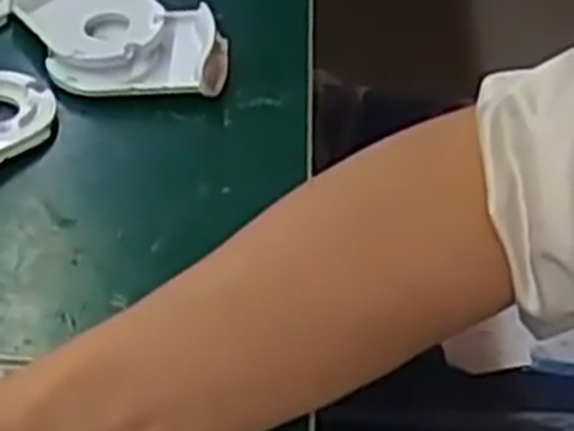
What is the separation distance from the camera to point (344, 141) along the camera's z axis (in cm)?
165.0

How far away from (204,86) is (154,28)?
4.0 cm

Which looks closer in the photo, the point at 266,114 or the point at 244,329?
the point at 244,329

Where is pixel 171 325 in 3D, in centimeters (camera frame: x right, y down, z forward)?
(-3.7, 3.5, 33.0)

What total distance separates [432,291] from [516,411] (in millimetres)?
793

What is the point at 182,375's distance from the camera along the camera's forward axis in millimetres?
327

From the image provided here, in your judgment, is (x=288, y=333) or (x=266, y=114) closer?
(x=288, y=333)

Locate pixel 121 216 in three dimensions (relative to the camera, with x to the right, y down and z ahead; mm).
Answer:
(-70, 1, 434)

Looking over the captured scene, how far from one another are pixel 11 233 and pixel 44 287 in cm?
3.6

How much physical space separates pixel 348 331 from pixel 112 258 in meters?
0.111

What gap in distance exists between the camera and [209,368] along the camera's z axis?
0.332 meters

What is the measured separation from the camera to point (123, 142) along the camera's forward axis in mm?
474

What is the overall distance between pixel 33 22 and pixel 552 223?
276 millimetres

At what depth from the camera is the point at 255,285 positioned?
1.144 feet

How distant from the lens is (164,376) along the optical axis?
1.056 ft

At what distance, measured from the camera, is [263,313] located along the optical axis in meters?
0.345

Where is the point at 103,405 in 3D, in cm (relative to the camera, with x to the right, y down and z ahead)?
(-5.5, 5.7, 30.7)

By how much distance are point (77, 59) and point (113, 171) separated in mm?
64

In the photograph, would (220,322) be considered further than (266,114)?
No

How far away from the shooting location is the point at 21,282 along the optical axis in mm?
406

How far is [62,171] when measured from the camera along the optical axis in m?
0.455
